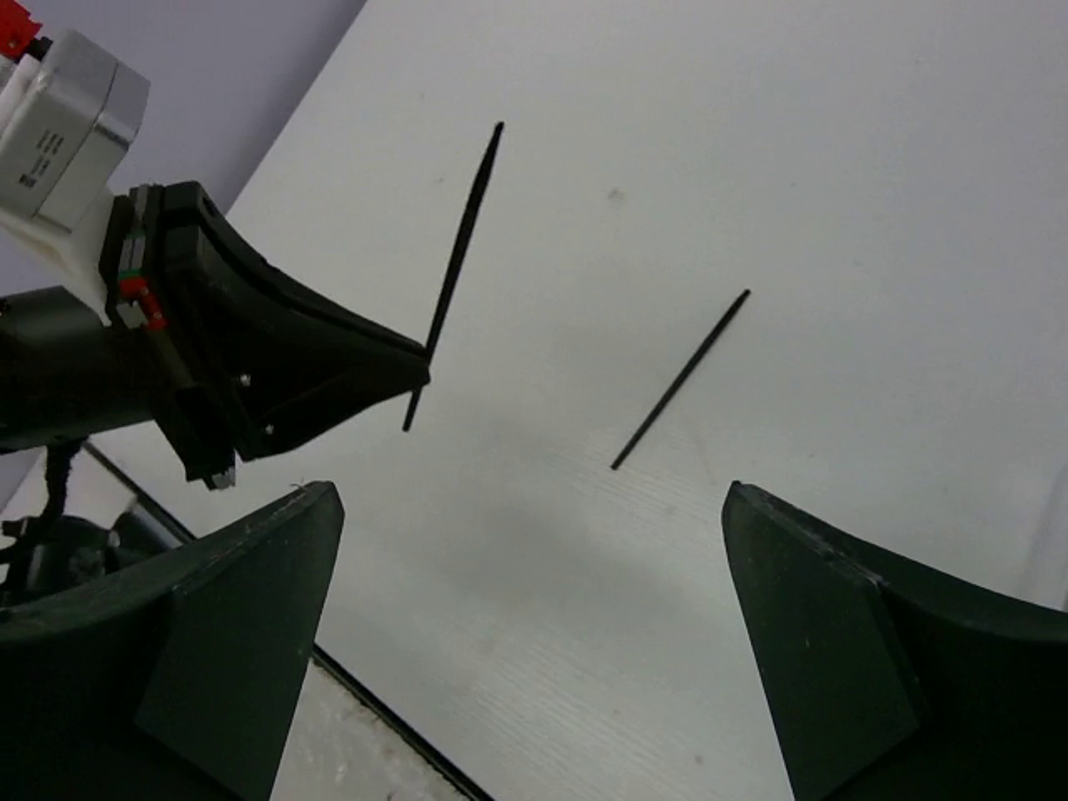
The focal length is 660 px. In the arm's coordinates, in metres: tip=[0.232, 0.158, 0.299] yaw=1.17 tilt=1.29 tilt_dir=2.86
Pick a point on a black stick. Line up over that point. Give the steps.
Black stick: at (736, 307)
Where the gripper would land: (725, 612)
Error right in the image ~ 0.032 m
Error up in the image ~ 0.208 m
Image right, in the arm's axes = (cos(yaw), sin(yaw)) = (cos(1.17), sin(1.17)) = (0.390, 0.921)
Image up, in the arm's axes = (-sin(yaw), cos(yaw)) = (-0.921, 0.390)
Move = error right * image right + error up * image up = 0.032 * (0.390, 0.921) + 0.208 * (-0.921, 0.390) = (-0.179, 0.111) m
Goal = tip + move = (0.232, 0.158) + (-0.179, 0.111) = (0.053, 0.269) m
Length of the move = sqrt((-0.179)**2 + 0.111**2) = 0.211 m
Already lined up (within 0.02 m)? 0.211 >= 0.02, so no
